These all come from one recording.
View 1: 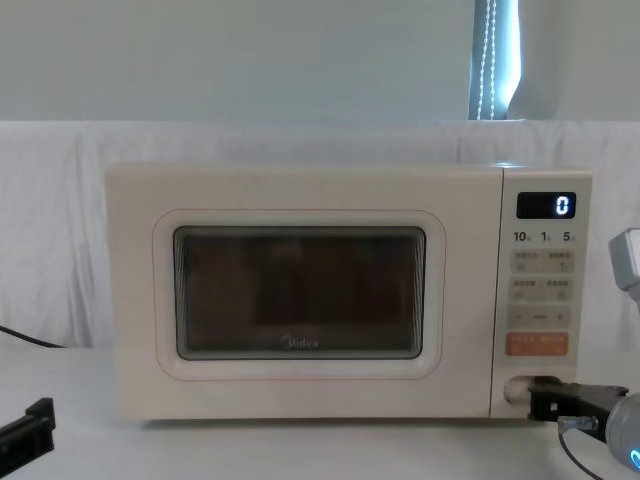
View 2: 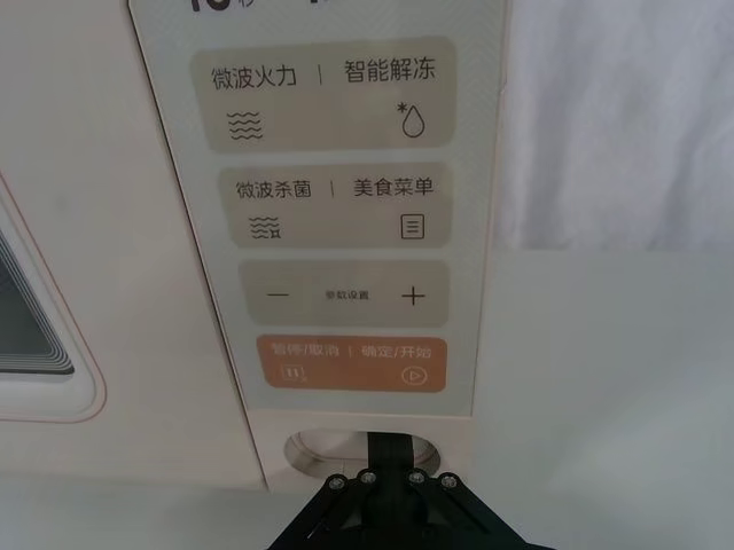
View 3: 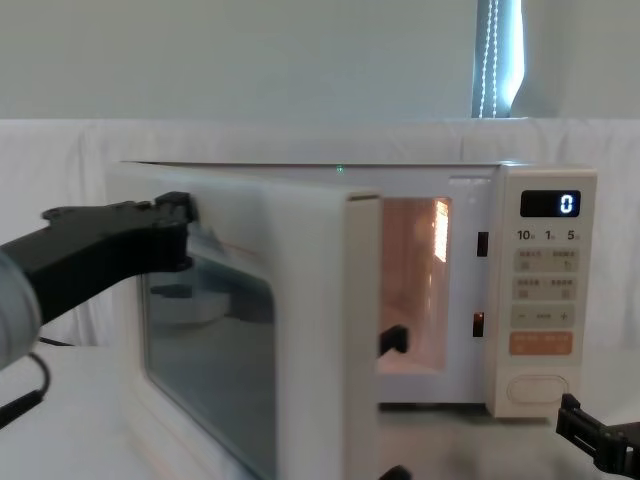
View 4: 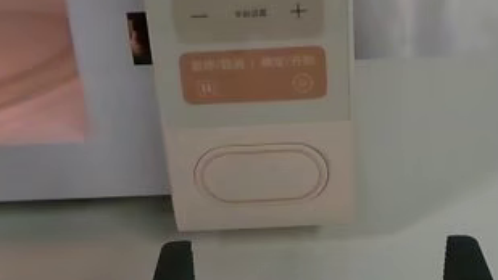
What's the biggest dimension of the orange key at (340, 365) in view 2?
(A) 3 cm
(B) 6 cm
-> B
